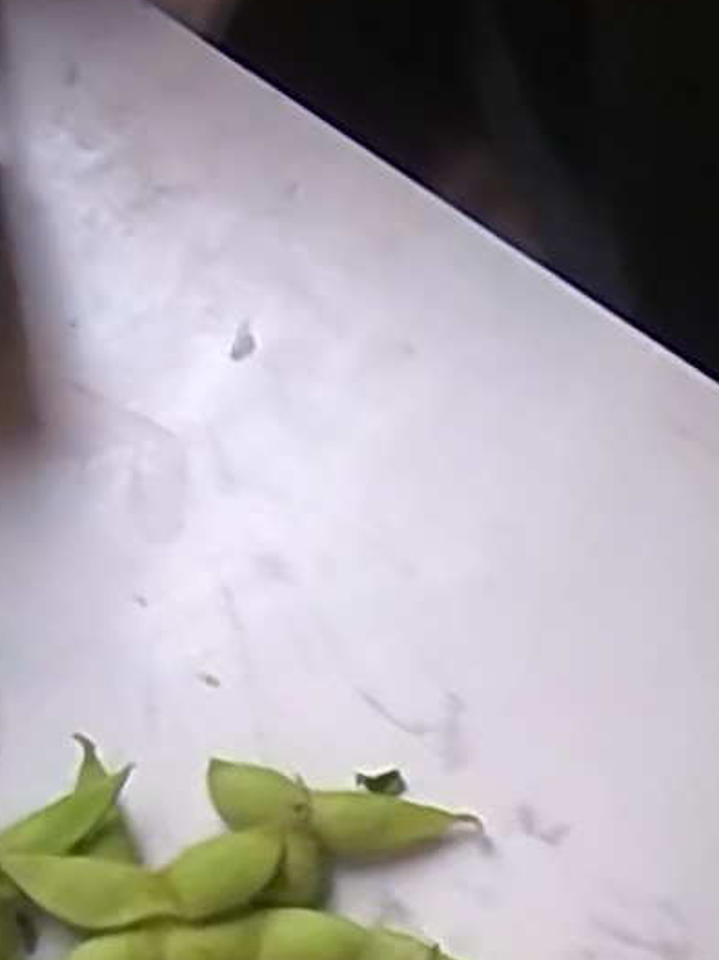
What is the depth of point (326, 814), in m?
0.22
